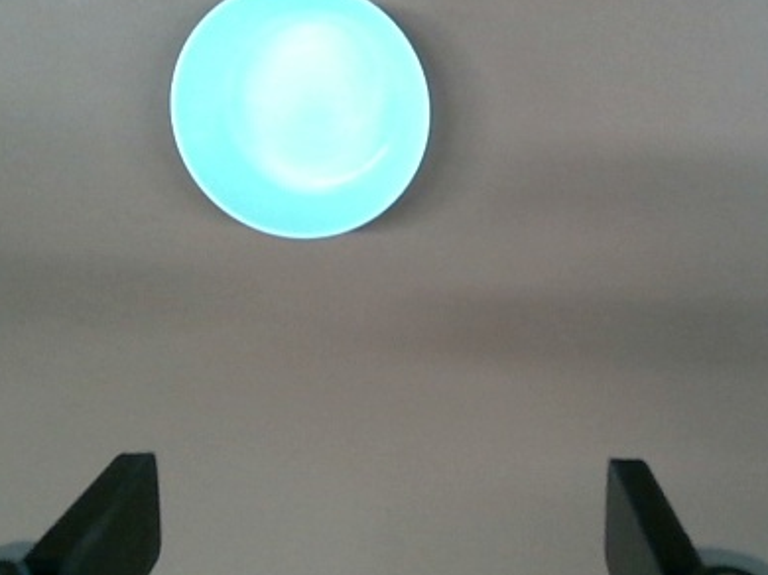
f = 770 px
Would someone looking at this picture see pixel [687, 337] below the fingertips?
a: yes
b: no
b
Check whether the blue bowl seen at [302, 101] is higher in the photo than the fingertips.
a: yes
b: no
a
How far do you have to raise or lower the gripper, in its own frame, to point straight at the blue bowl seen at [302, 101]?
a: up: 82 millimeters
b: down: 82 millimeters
a
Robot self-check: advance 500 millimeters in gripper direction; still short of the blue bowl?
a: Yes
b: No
b
